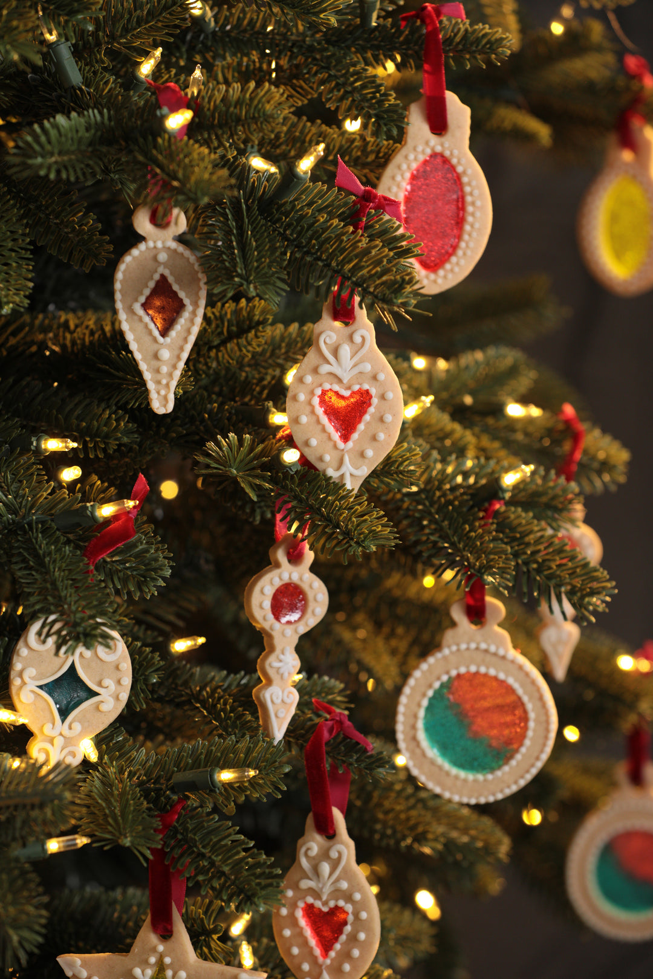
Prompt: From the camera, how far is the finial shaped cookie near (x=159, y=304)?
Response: I'd say 513 millimetres.

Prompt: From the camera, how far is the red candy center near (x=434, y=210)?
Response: I'd say 599 millimetres.

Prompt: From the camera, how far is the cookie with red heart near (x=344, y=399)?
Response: I'd say 531 millimetres.

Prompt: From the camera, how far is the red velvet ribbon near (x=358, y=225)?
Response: I'd say 524 millimetres.

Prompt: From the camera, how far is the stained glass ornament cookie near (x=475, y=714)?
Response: I'd say 608 millimetres.

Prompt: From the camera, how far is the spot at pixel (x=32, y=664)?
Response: I'd say 504 millimetres.

